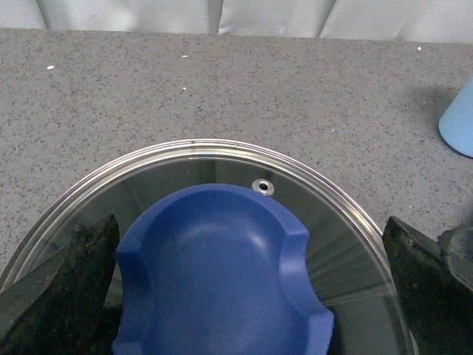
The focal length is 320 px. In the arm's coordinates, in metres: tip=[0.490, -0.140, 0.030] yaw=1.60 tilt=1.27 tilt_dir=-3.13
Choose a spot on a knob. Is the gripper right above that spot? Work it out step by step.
Knob: at (219, 275)
Where the gripper would land: (250, 227)
Offset right in the picture ~ -0.011 m
Offset up in the picture ~ -0.019 m
Picture right, in the arm's axes = (cos(yaw), sin(yaw)) = (cos(1.60), sin(1.60)) = (-0.029, 1.000)
Picture up, in the arm's axes = (-sin(yaw), cos(yaw)) = (-1.000, -0.029)
Move = offset right * picture right + offset up * picture up = -0.011 * (-0.029, 1.000) + (-0.019) * (-1.000, -0.029) = (0.019, -0.010) m
Goal = tip + move = (0.490, -0.140) + (0.019, -0.010) = (0.509, -0.150) m
Distance to move = sqrt(0.019**2 + (-0.010)**2) = 0.021 m
Lined up (within 0.02 m)? 0.021 >= 0.02, so no
